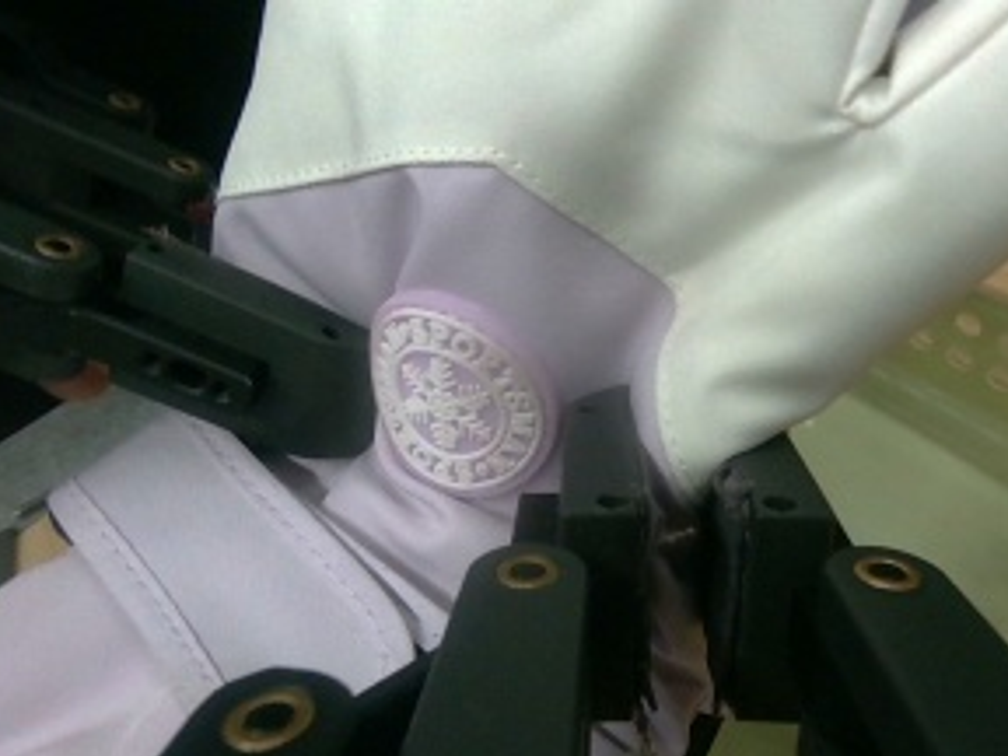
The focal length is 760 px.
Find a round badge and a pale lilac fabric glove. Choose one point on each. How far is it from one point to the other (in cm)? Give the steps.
Round badge: pixel (460, 393), depth: about 9.7 cm
Pale lilac fabric glove: pixel (663, 201), depth: about 8.6 cm
Gap in the image plane: about 3.3 cm
Depth gap = 9.7 - 8.6 = 1.1 cm
Straight-line distance = sqrt(gap in the image plane^2 + depth gap^2) = sqrt(3.3^2 + 1.1^2) = 3.5 cm
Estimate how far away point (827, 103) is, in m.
0.08
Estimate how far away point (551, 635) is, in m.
0.06
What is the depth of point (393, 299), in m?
0.10
